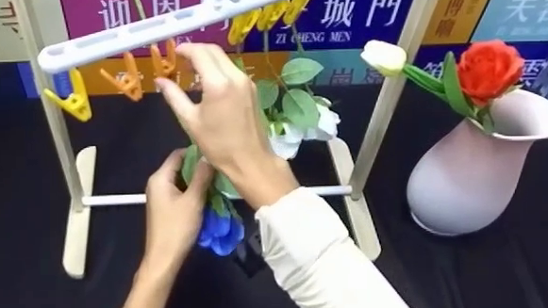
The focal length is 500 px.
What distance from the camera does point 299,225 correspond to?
1.385 ft

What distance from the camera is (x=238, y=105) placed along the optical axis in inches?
17.32

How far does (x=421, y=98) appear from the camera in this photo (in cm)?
69.7

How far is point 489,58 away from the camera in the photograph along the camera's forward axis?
58.5cm

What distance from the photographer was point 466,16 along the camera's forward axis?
92.7 centimetres

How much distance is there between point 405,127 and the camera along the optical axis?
73.4 cm

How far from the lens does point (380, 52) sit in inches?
21.77

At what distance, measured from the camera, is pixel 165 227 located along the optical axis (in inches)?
19.24

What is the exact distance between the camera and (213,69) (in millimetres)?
437
